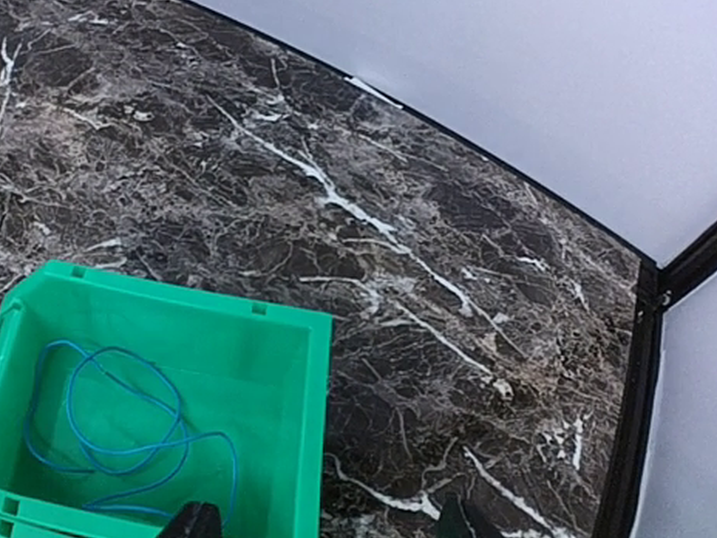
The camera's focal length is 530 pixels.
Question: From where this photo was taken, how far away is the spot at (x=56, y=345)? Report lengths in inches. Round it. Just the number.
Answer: 11

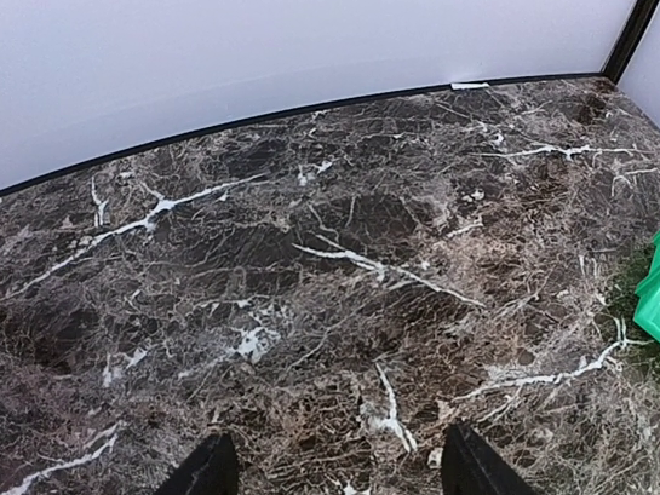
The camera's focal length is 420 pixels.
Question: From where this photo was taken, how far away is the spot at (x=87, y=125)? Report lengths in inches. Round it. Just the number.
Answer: 15

